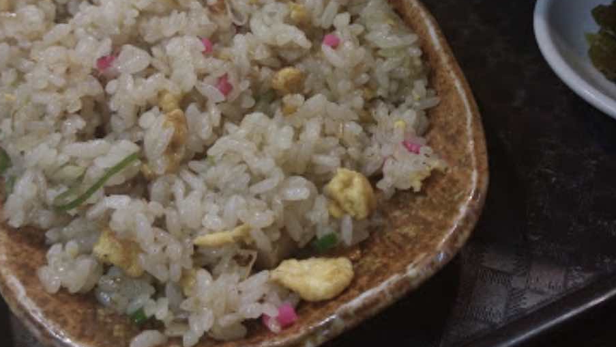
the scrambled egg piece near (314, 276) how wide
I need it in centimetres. 1.2
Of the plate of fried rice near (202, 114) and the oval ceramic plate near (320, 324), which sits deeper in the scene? plate of fried rice
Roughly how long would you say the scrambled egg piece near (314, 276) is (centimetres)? 2.3
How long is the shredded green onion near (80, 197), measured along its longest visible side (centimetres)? 2.9
